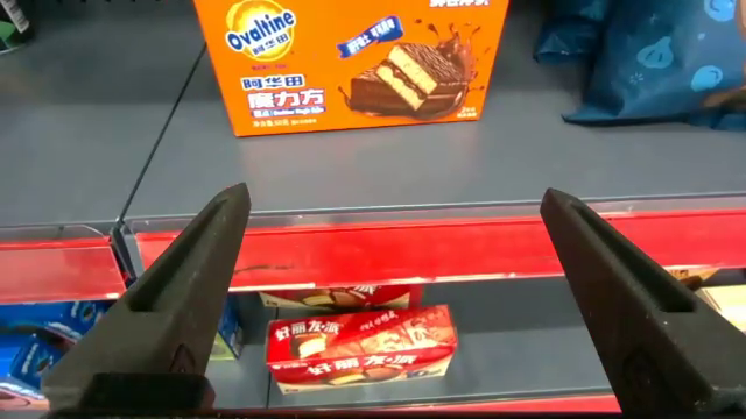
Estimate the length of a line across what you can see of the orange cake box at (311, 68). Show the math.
Real size: about 17.0 cm
Edges: (215, 68), (491, 68)
Apparent size = 491 - 215 = 276 px
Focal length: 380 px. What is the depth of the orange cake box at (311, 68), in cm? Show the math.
Distance = focal length * real size / apparent size = 380 * 17.0 / 276 = 23.4 cm
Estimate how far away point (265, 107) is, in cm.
24.6
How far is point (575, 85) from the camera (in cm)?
30.3
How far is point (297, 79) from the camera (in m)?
0.235
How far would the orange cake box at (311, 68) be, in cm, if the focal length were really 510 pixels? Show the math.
Distance = focal length * real size / apparent size = 510 * 17.0 / 276 = 31.4 cm
